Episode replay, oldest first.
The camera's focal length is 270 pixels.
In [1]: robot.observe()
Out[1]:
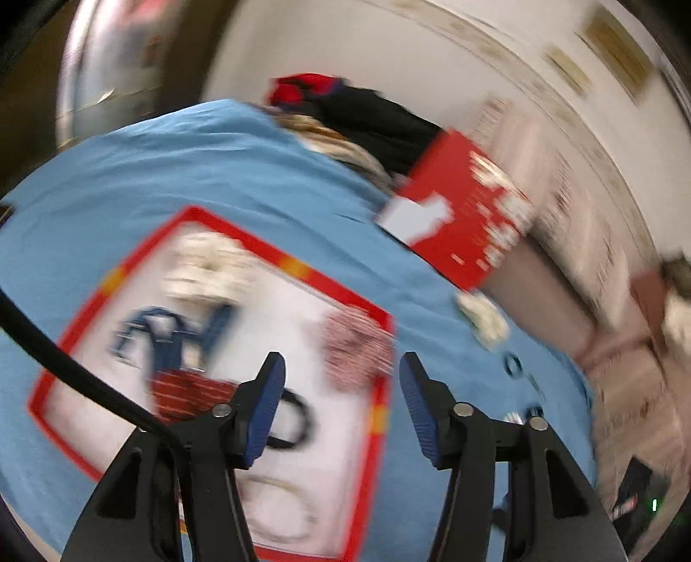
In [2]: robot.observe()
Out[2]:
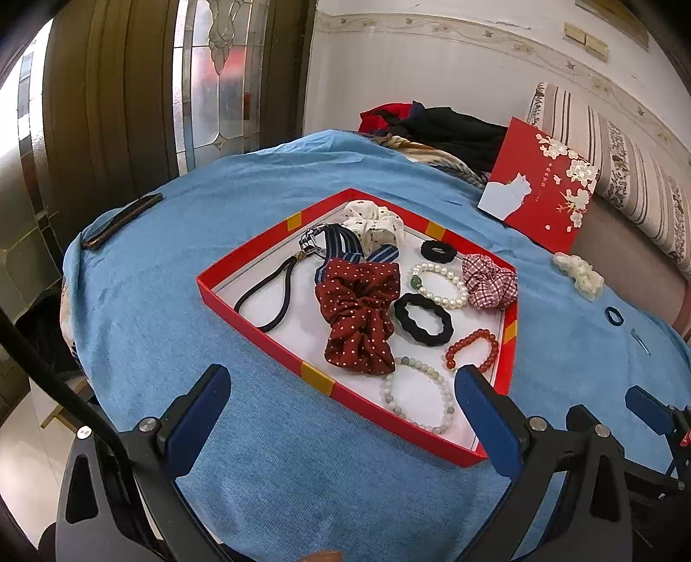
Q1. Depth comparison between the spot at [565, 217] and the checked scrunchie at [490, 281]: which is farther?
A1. spot at [565, 217]

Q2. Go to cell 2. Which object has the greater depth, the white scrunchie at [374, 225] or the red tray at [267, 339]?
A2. white scrunchie

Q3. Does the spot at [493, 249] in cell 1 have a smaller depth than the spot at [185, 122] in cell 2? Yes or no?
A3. Yes

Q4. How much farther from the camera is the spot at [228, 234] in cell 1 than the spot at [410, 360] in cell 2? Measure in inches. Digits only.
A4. 2.6

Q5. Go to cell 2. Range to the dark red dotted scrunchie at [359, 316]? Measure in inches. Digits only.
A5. 7.3

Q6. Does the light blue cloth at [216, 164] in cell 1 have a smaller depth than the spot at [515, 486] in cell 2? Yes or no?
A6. No

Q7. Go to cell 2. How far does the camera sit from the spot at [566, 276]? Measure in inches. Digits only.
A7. 14.2

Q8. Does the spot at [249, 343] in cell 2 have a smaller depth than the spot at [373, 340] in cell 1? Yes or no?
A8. Yes

